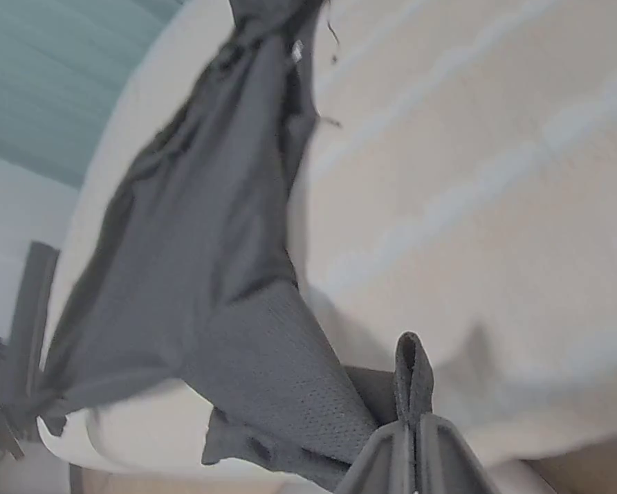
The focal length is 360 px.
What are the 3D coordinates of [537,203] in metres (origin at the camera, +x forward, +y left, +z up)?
(0.110, -0.081, 0.016)

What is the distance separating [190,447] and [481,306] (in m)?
0.239

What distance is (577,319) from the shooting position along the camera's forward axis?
0.092 meters

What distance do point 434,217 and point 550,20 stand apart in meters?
0.112

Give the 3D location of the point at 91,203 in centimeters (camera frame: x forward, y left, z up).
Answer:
(89.2, 56.4, 10.5)

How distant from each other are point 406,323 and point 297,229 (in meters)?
0.094

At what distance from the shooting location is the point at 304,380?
5.57 inches

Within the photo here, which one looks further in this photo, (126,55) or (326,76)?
(126,55)

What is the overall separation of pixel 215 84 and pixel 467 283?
1.179 feet

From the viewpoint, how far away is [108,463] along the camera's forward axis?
0.447 meters

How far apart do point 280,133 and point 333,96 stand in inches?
1.73

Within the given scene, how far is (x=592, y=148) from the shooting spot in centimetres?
9.8

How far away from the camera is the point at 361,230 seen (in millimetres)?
173

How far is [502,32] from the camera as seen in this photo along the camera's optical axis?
14.2 centimetres

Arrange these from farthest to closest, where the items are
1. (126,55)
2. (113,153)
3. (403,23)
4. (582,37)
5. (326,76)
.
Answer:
1. (126,55)
2. (113,153)
3. (326,76)
4. (403,23)
5. (582,37)

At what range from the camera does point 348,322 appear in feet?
0.535

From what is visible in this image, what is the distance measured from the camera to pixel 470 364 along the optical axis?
0.117m

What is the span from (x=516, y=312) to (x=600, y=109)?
84 mm

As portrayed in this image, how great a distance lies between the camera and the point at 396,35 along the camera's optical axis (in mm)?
202

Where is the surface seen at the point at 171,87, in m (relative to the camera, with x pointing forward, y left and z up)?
(0.640, 0.266, 0.289)

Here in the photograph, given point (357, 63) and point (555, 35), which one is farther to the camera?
point (357, 63)

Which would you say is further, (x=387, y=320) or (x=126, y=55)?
(x=126, y=55)

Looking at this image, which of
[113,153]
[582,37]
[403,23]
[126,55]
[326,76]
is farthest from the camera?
[126,55]
